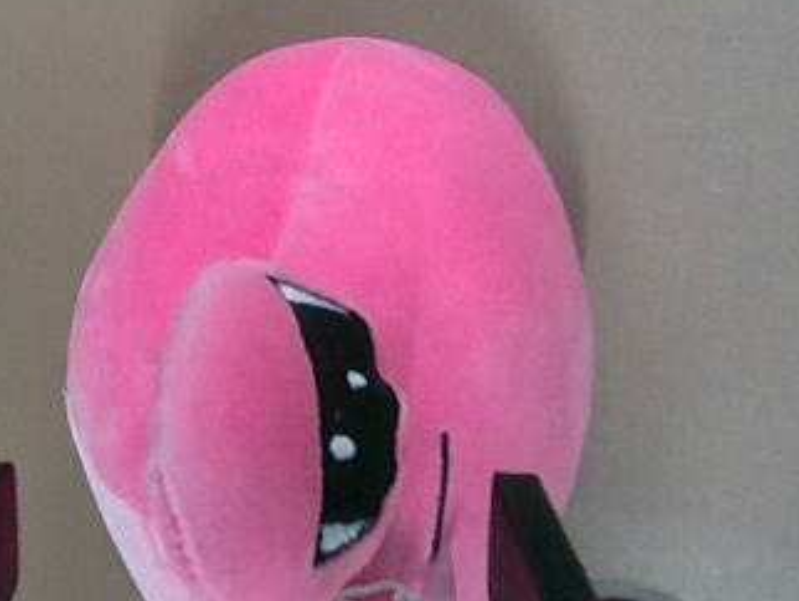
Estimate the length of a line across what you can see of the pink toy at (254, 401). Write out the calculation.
Physical size ~ 13.1 cm
Edges: (68, 401), (589, 401)
Size in the image = 589 - 68 = 521 px
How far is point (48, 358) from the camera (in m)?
0.387
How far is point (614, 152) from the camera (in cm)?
30.3
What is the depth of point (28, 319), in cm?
38.8
